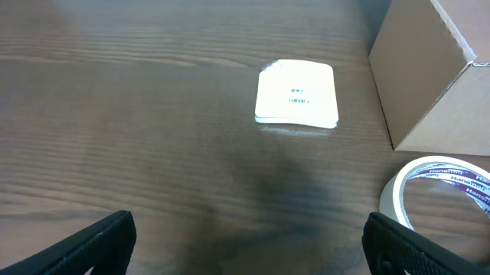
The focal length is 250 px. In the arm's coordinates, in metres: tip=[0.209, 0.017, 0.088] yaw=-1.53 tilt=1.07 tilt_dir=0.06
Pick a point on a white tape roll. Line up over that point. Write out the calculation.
White tape roll: at (448, 169)
Where the gripper would land: (248, 265)
Error right in the image ≈ 0.156 m
Error up in the image ≈ 0.066 m
Image right, in the arm's axes = (cos(yaw), sin(yaw)) = (cos(-1.53), sin(-1.53)) = (0.041, -0.999)
Image up, in the arm's axes = (-sin(yaw), cos(yaw)) = (0.999, 0.041)
Move = error right × image right + error up × image up = 0.156 × (0.041, -0.999) + 0.066 × (0.999, 0.041) = (0.072, -0.153) m
Target = tip + move = (0.209, 0.017) + (0.072, -0.153) = (0.281, -0.136) m
Length of the move = √(0.072² + (-0.153)²) = 0.169 m
Lined up before moving (within 0.02 m)? 0.169 ≥ 0.02, so no
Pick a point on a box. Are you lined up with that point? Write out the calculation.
Box: at (429, 56)
Where the gripper would land: (248, 265)
Error right in the image ≈ 0.131 m
Error up in the image ≈ 0.126 m
Image right, in the arm's axes = (cos(yaw), sin(yaw)) = (cos(-1.53), sin(-1.53)) = (0.041, -0.999)
Image up, in the arm's axes = (-sin(yaw), cos(yaw)) = (0.999, 0.041)
Move = error right × image right + error up × image up = 0.131 × (0.041, -0.999) + 0.126 × (0.999, 0.041) = (0.131, -0.126) m
Target = tip + move = (0.209, 0.017) + (0.131, -0.126) = (0.340, -0.109) m
Length of the move = √(0.131² + (-0.126)²) = 0.182 m
Lined up (within 0.02 m)? 0.182 ≥ 0.02, so no
